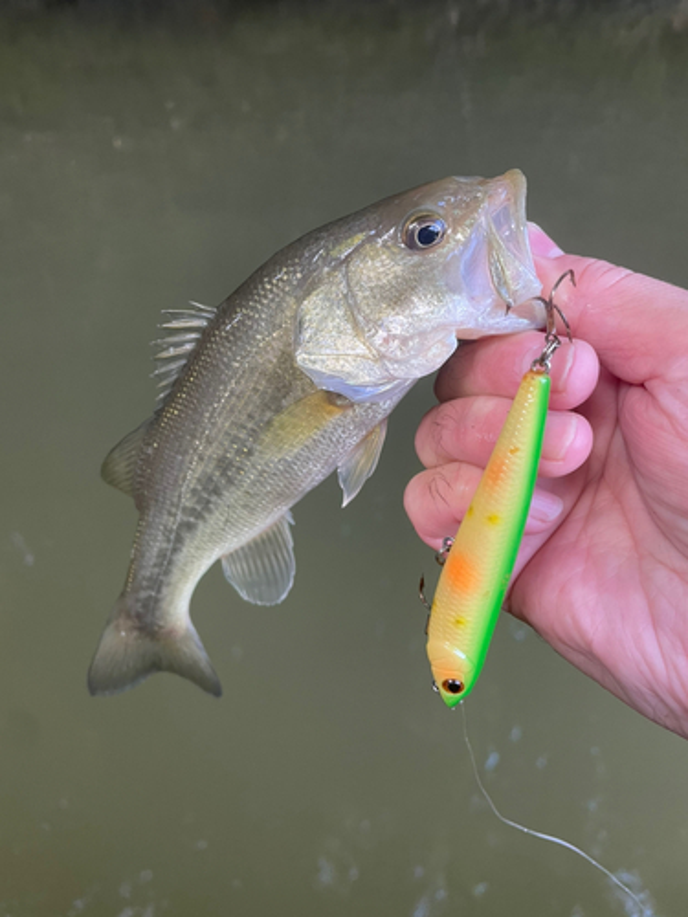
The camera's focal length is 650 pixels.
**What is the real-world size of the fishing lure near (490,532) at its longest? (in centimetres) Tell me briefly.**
Looks like 11.3 cm.

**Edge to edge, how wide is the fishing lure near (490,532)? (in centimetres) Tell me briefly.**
Close to 1.5 cm.

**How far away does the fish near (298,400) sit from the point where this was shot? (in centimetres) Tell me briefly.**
21.5 cm or so.

